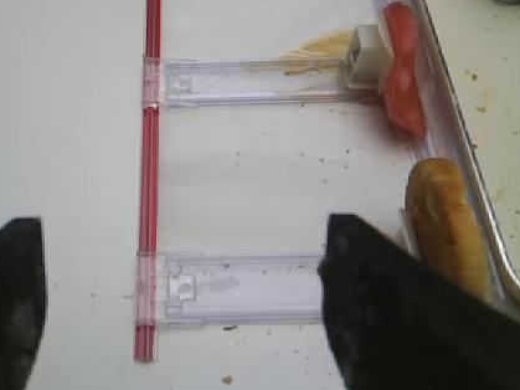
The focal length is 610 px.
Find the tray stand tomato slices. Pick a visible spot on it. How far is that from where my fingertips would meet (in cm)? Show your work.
Where the fingertips would meet: pixel (186, 258), depth ≈ 12.1 cm
Tray stand tomato slices: pixel (402, 83), depth ≈ 34.8 cm
Forward = object depth - fingertip depth = 34.8 - 12.1 = 22.7 cm
Right of the fingertips ≈ 12.5 cm
Down from the fingertips ≈ -4.8 cm
Total distance = √(forward² + right² + down²) = √(22.7² + 12.5² + (-4.8)²) = 26.4 cm
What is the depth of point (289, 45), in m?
0.420
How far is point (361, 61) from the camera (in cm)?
36.5
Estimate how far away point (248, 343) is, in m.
0.311
